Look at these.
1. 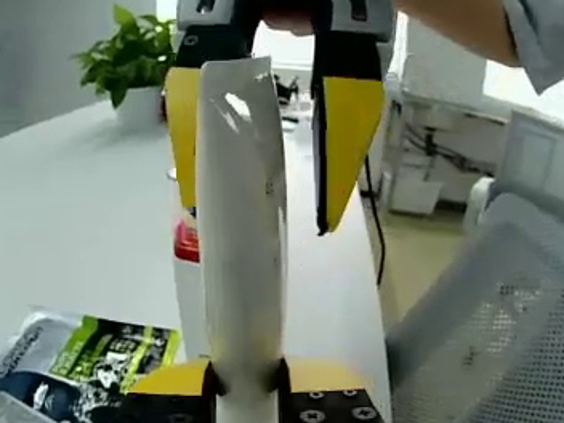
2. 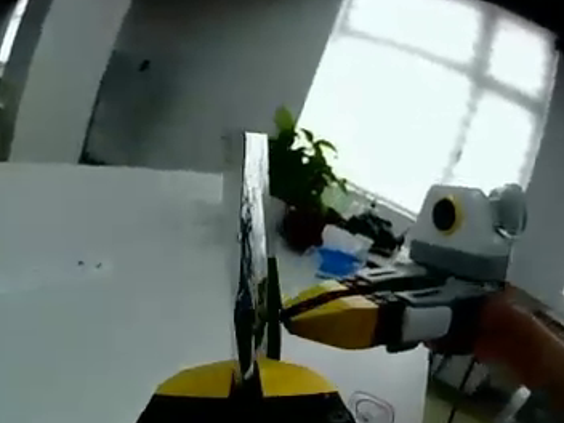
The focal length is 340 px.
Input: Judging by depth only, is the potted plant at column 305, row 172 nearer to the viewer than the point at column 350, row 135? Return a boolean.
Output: true
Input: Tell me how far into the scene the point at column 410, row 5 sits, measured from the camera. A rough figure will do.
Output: Roughly 214 cm from the viewpoint.
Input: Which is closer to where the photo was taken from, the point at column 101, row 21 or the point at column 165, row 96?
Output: That would be the point at column 101, row 21.
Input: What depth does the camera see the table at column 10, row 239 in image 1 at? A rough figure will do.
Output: It's roughly 36 cm from the lens.
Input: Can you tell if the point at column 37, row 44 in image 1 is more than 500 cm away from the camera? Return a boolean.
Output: false
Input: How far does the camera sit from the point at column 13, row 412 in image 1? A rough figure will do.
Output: The camera is 14 cm from the point at column 13, row 412 in image 1.
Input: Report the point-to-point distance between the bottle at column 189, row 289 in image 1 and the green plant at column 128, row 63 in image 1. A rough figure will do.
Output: About 84 cm.
